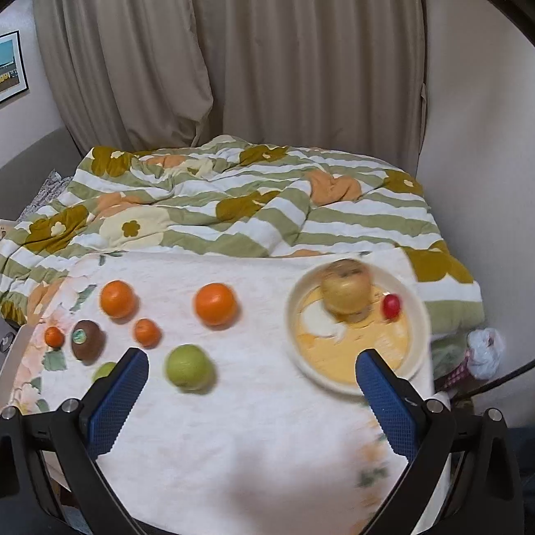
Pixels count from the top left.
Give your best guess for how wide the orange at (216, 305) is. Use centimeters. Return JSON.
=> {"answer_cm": 5.5}
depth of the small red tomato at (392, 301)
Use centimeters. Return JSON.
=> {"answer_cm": 30.3}
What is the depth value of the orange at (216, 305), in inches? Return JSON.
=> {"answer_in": 12.5}
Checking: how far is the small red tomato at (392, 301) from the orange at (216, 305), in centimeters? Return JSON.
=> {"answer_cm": 23.5}
